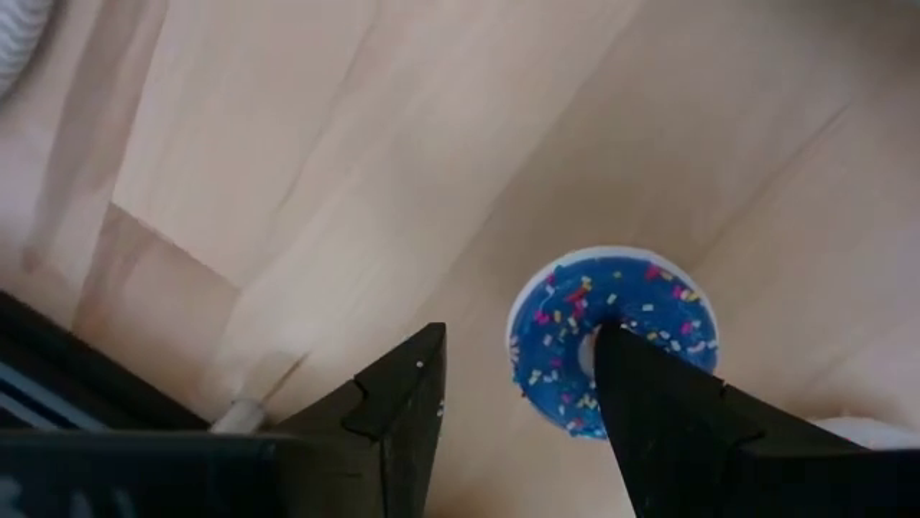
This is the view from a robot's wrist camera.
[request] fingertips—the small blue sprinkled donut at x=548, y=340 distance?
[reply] The small blue sprinkled donut at x=548, y=340 sits 10 mm from the gripper's fingertips.
